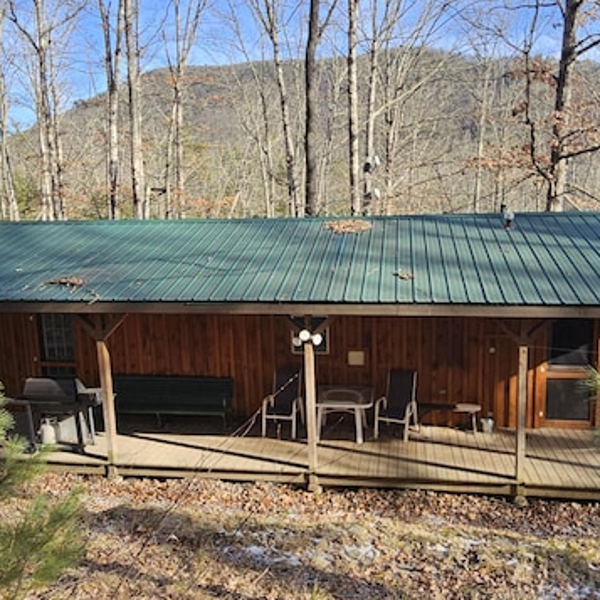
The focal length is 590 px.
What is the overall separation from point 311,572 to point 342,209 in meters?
25.2

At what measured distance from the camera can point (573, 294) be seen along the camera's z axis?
6.57 metres

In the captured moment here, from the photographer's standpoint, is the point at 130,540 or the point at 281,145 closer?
the point at 130,540

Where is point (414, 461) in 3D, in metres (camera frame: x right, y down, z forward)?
(1.52, 2.14, 7.69)

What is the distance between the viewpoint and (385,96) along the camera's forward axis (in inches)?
861

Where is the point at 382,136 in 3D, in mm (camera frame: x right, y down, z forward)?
(3708, -7295, 26053)

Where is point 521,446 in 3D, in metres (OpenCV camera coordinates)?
(2.67, 1.75, 6.90)

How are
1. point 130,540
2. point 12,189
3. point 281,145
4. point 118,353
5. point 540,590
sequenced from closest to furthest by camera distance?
point 540,590
point 130,540
point 118,353
point 12,189
point 281,145

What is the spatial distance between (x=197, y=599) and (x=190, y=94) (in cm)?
2334

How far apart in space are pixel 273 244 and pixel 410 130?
726 inches

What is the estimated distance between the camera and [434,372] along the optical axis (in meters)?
8.76

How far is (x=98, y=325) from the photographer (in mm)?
7612

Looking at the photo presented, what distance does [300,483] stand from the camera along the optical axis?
24.7 ft

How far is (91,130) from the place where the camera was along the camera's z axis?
1088 inches

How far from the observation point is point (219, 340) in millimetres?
9272

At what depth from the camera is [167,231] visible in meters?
9.99

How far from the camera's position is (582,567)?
18.5 ft

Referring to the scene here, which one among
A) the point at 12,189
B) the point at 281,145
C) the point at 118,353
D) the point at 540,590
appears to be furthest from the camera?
the point at 281,145

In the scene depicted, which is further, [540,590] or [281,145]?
[281,145]

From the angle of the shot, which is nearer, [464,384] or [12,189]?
[464,384]

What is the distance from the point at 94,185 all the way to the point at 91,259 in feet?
57.7

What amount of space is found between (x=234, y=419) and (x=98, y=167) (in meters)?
22.1

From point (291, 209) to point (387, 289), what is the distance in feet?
47.1
